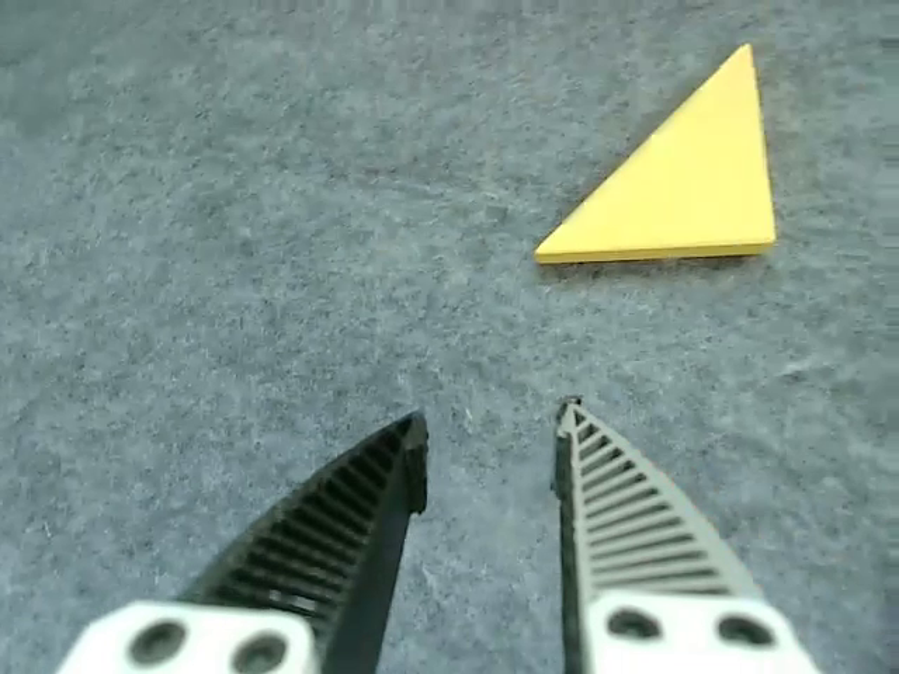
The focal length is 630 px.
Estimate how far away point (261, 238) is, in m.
0.22
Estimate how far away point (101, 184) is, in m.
0.25
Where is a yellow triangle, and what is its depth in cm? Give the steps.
Location: (681, 184)
Edges: (638, 148), (744, 255)
Size in pixels = √((744 − 638)² + (255 − 148)²) = 151 px
Actual size ≈ 4.5 cm
Distance = focal length × actual size / size in pixels = 630 × 4.5 / 151 = 18.8 cm
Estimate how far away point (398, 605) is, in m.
0.18
